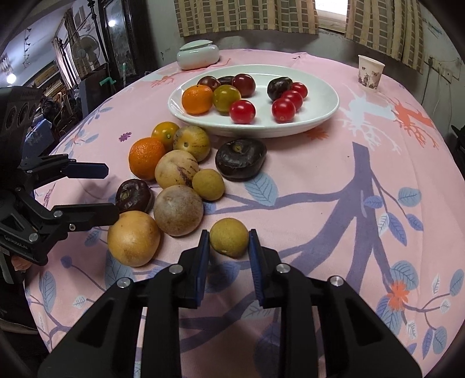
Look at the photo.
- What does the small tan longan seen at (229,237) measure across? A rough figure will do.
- 3 cm
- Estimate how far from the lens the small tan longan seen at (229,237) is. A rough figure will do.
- 11 cm
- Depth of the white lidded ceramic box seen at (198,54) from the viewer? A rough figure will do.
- 41 cm
